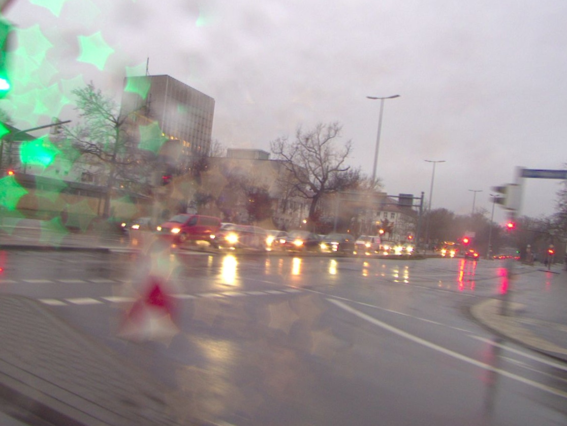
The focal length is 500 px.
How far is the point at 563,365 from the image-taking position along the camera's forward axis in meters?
8.84

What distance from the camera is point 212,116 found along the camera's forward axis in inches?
149

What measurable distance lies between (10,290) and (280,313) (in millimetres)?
4544

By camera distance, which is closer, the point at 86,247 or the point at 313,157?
the point at 86,247

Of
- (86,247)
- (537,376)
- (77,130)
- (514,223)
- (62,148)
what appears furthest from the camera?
(62,148)

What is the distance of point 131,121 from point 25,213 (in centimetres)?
1318

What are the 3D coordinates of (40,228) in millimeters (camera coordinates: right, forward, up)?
(-15038, 29520, -923)

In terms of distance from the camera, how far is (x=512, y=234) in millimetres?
12849

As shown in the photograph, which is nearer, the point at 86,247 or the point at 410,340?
the point at 410,340

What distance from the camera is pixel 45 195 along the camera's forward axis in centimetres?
5072

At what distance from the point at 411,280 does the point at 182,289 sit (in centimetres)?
1788

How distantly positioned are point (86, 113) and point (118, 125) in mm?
4212

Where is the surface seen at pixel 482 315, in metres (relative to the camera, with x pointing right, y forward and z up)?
(4.67, 12.46, -2.35)

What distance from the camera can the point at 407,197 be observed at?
6566cm

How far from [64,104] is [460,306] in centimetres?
1114

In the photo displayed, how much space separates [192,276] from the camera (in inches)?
147

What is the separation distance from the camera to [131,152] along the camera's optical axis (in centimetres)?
4310

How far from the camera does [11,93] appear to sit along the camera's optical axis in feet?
18.3

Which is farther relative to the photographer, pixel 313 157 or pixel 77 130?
pixel 313 157

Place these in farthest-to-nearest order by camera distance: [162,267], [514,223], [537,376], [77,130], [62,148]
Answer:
[62,148], [77,130], [514,223], [537,376], [162,267]

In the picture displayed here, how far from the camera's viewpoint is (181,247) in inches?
149

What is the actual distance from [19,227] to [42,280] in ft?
72.8

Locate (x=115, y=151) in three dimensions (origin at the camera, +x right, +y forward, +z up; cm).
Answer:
(-1534, 4429, 539)
